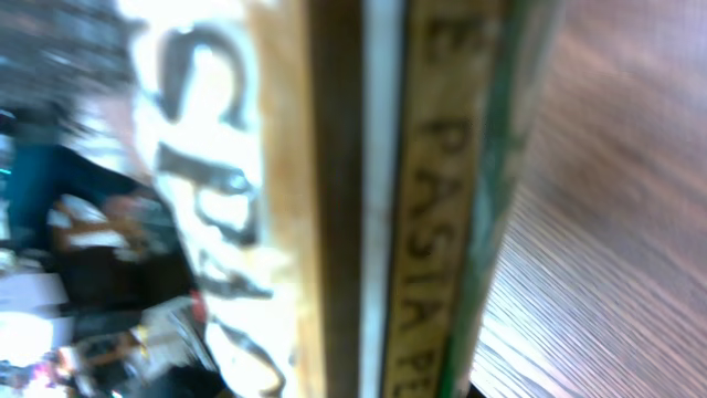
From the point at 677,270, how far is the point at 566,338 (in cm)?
7.0

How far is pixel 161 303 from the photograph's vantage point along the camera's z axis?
37.8 cm

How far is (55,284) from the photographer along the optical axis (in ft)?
1.029

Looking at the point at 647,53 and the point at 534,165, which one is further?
the point at 534,165

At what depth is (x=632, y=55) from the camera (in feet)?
0.579

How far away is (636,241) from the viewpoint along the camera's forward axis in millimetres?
186

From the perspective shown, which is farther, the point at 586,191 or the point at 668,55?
the point at 586,191

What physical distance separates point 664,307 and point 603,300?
0.084 feet

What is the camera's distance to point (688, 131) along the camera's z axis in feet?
0.550

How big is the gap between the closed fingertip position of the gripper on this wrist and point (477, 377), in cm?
20.9

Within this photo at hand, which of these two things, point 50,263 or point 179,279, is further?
point 179,279

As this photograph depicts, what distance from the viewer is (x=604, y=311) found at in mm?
200

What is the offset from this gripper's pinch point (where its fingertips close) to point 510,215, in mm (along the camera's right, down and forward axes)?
(102, -24, 132)

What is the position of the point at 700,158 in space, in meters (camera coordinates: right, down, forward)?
(0.164, -0.018, 0.167)

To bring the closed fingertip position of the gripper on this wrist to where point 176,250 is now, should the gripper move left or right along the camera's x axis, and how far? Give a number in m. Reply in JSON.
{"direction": "left", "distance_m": 0.196}

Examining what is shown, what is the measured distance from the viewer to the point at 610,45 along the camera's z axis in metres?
0.182

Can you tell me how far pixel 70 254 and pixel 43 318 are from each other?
0.059 m

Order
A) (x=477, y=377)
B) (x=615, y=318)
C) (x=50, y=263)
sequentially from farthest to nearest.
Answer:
(x=50, y=263)
(x=477, y=377)
(x=615, y=318)

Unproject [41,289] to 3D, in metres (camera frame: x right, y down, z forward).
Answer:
(-0.266, 0.079, 0.305)

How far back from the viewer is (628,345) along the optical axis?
0.196 m

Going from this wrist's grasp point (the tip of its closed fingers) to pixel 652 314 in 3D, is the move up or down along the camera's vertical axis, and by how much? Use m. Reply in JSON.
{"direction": "down", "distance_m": 0.027}

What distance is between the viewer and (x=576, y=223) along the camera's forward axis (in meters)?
0.203

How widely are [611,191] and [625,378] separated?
0.346 feet

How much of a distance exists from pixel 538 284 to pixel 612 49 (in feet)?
0.450

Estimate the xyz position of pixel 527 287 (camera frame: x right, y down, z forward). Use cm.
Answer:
(11.2, 5.8, 22.6)

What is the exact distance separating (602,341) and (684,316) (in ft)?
0.133

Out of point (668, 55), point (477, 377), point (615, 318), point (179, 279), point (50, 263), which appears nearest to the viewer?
point (668, 55)
